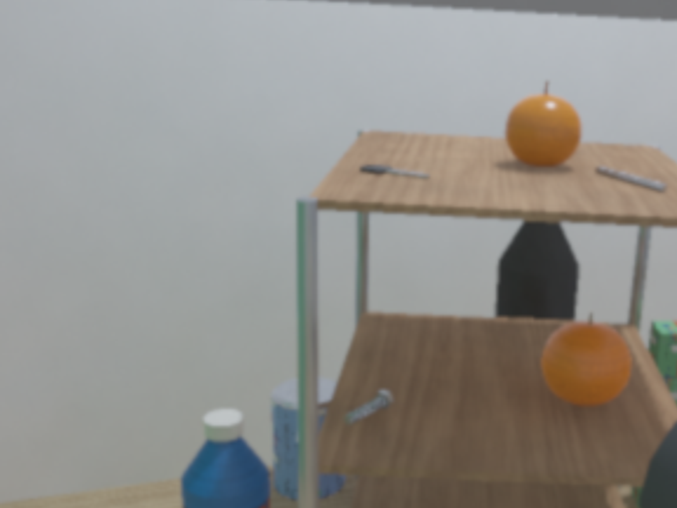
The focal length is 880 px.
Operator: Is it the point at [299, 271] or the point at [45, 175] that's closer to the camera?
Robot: The point at [299, 271]
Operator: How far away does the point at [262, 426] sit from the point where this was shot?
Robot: 135 centimeters
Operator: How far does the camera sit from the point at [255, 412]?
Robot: 134 centimeters
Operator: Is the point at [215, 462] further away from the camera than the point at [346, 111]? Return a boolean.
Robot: False
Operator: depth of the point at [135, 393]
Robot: 129 centimeters
